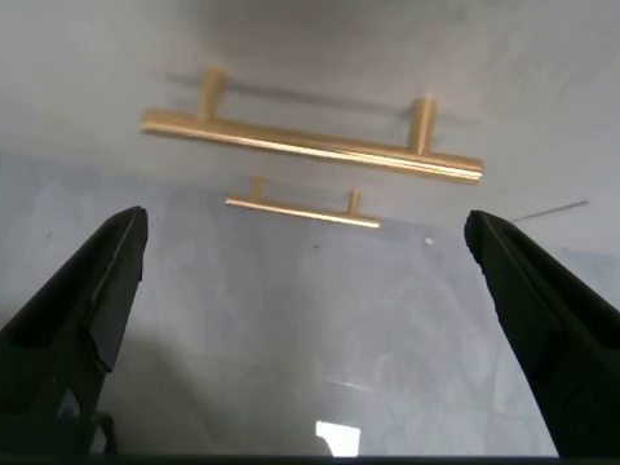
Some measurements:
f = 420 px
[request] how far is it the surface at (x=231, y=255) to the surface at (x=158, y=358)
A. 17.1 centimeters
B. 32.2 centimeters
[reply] A. 17.1 centimeters
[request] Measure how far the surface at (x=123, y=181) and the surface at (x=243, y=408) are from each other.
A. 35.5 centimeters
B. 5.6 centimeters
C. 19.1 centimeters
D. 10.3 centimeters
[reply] A. 35.5 centimeters
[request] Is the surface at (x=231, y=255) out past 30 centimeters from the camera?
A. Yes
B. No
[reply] A. Yes
